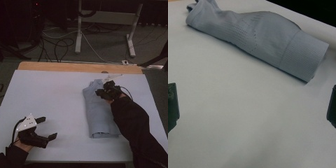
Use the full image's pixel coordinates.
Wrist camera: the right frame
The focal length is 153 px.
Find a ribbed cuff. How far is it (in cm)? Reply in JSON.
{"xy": [304, 55], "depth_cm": 24.6}
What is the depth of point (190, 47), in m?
0.271
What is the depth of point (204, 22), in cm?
30.1
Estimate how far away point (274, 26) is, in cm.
26.3
